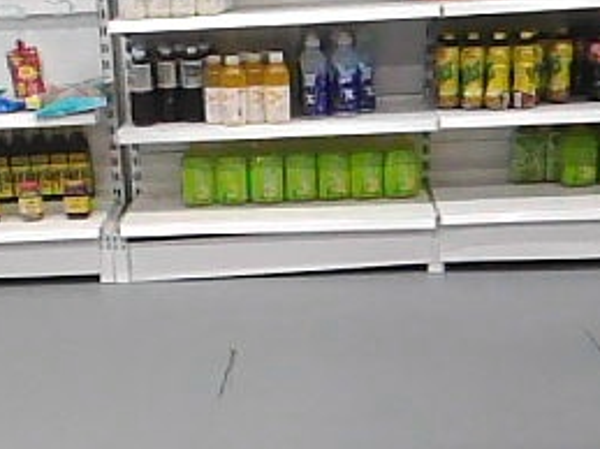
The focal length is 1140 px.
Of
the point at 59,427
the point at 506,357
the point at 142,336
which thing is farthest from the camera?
the point at 142,336

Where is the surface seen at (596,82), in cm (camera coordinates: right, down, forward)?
(79.6, -38.1, 323.2)

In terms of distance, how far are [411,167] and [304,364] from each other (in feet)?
2.99

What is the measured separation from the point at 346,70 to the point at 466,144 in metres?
0.50

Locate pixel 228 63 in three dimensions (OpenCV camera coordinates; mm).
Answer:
(-199, -432, 3132)

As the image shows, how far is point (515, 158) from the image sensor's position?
3.44 meters

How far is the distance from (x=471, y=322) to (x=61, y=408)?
1.02 metres

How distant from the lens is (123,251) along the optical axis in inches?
124.82

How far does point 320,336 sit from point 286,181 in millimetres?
696

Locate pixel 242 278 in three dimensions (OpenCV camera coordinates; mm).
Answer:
(-165, 152, 3181)

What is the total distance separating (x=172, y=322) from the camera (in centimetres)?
286.5

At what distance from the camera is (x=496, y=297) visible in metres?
2.98

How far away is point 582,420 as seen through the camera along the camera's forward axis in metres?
2.27

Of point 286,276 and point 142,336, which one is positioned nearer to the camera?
point 142,336

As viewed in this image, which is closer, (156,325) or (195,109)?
(156,325)

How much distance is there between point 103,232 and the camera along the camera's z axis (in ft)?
10.42

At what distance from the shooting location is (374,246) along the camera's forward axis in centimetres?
316.8

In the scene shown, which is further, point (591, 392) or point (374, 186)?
point (374, 186)

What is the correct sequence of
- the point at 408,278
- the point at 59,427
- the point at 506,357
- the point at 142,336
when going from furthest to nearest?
the point at 408,278, the point at 142,336, the point at 506,357, the point at 59,427

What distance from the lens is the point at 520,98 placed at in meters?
3.18

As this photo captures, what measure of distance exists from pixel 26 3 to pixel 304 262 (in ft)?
3.69

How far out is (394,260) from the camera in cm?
317.9

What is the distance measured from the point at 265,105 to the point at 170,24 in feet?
1.08
